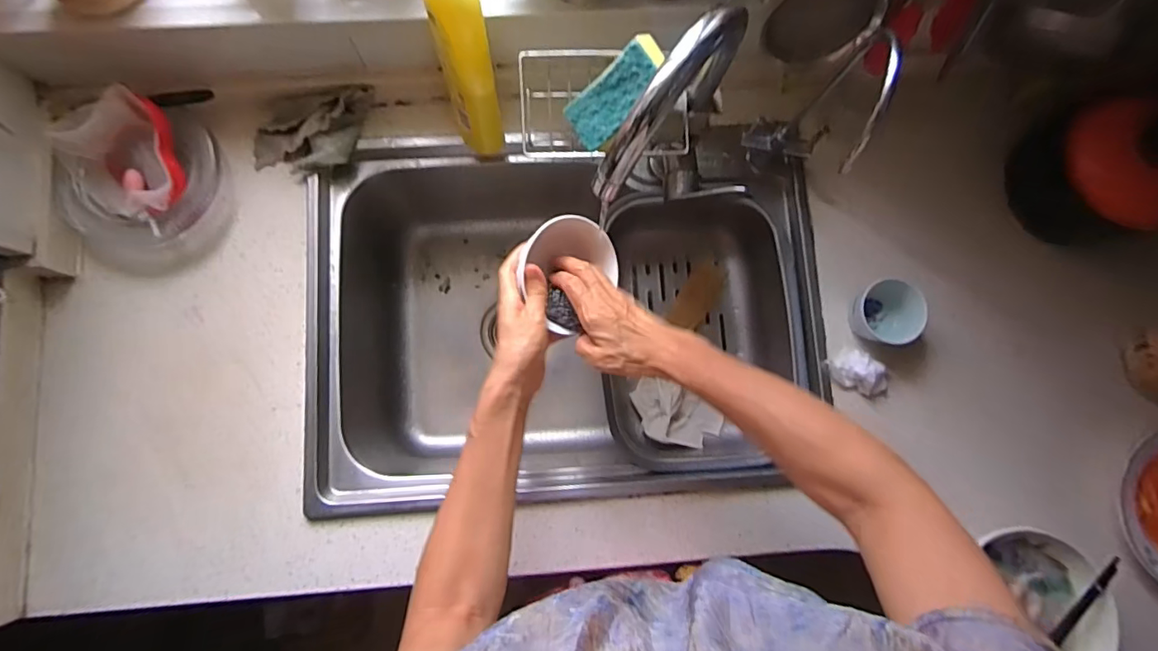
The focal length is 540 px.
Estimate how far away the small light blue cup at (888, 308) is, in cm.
64.0
